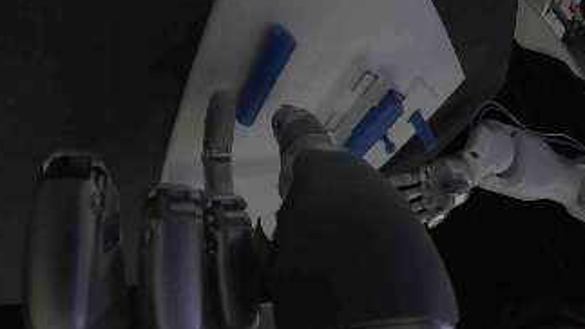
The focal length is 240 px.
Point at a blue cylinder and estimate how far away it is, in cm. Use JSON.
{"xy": [281, 44], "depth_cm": 11.6}
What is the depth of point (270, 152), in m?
0.200
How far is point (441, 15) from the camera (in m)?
0.169
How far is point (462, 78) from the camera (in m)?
0.297
